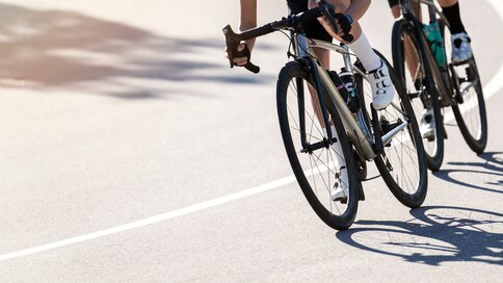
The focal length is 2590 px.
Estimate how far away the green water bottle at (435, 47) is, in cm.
1795.3
